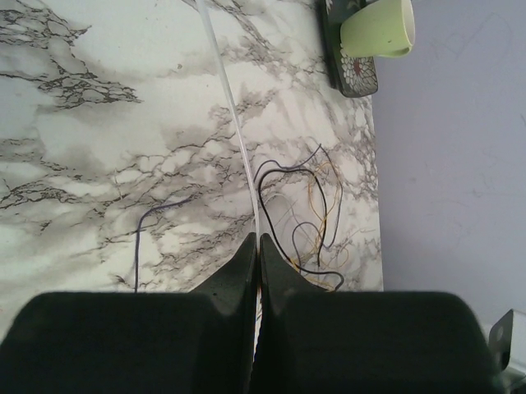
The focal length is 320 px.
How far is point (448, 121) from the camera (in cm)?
67.9
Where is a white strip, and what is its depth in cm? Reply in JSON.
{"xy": [209, 26], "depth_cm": 31.3}
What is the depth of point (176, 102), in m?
0.277
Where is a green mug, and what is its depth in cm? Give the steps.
Location: (380, 30)
Endpoints: (341, 28), (414, 28)
Apparent size = 414 − 341 = 73 px
Real size ≈ 11.9 cm
Distance from the camera = focal length × real size / apparent size = 320 × 11.9 / 73 = 52.2 cm
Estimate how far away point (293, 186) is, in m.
0.424
